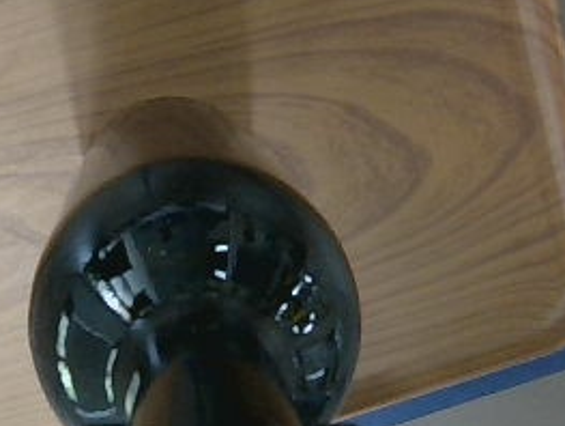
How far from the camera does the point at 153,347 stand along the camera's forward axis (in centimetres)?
19.1

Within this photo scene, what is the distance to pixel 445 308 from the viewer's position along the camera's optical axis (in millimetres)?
429

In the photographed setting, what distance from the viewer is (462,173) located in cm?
40.9

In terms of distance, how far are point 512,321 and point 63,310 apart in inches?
10.57

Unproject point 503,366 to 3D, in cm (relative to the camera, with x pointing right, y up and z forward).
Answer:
(9.0, -6.3, 43.6)

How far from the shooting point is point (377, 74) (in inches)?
15.26

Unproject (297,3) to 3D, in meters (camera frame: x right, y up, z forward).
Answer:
(0.006, 0.078, 0.372)

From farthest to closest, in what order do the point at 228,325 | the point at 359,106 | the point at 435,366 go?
the point at 435,366, the point at 359,106, the point at 228,325

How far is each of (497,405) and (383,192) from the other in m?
0.114

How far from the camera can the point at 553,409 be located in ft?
1.507

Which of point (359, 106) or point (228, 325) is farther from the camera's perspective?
point (359, 106)

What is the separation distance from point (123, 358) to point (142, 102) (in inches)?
7.44

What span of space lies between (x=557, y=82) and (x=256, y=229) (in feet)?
0.739

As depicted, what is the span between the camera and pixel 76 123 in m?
0.371

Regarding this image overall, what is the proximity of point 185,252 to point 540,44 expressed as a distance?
0.235m

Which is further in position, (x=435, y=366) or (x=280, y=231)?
(x=435, y=366)

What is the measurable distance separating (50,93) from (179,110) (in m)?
0.054

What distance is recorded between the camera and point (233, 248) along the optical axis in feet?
0.686

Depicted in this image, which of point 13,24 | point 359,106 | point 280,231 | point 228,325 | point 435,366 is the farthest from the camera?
point 435,366

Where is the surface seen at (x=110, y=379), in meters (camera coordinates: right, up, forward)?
(-0.035, -0.034, 0.203)

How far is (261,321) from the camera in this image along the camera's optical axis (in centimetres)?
20.3

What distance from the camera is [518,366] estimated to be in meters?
0.449
